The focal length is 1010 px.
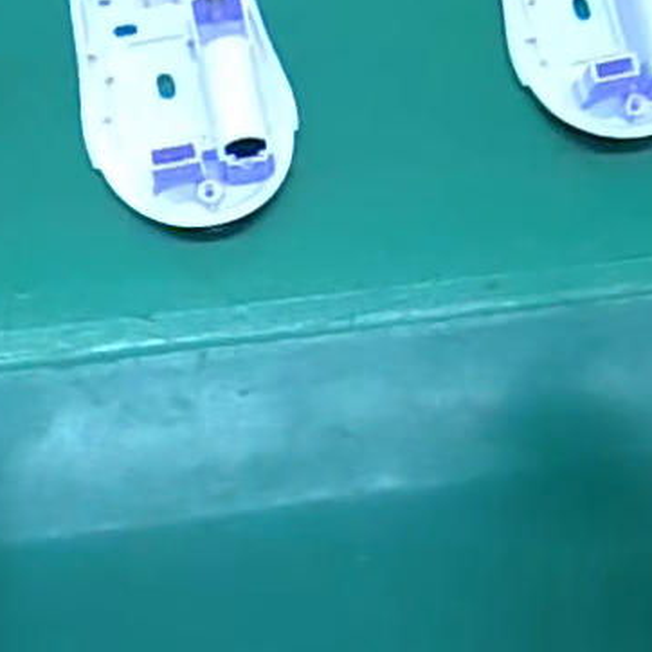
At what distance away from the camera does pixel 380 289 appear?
319 mm

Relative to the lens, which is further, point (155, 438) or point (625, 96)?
point (625, 96)

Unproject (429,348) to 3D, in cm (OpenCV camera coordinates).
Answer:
(3.1, 0.7, 30.0)

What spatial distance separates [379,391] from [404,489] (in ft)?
0.10

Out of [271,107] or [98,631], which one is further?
[271,107]

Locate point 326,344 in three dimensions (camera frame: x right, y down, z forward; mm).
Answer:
(0, 6, 299)

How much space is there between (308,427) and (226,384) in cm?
2.7

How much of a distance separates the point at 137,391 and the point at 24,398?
0.03 meters

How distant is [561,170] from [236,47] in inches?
4.21

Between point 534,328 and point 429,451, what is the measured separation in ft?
0.16

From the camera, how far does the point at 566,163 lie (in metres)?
0.33

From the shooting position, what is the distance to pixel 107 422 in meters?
0.29

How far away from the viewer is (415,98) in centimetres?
33.7

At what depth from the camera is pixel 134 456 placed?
287 mm

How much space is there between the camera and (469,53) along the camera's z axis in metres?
0.34

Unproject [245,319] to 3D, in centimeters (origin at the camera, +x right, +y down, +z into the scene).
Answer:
(-2.4, -0.1, 31.3)

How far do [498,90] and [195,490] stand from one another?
0.16 meters

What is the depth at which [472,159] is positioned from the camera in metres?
0.33

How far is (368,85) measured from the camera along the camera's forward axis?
1.109 ft

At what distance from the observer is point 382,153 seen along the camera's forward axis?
1.088ft
